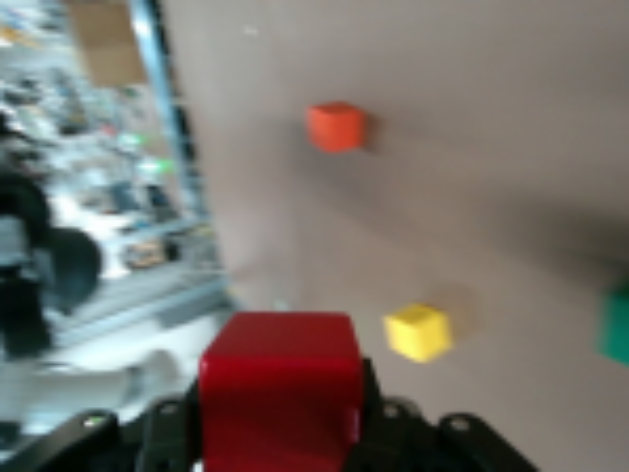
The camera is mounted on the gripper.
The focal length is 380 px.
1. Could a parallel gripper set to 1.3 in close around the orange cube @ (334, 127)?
No.
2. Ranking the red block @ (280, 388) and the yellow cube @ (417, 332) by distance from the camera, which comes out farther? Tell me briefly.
The yellow cube is deeper.
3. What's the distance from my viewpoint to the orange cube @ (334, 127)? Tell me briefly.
That's 18.8 in.
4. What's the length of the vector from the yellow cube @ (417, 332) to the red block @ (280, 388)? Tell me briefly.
I'd say 14.2 in.
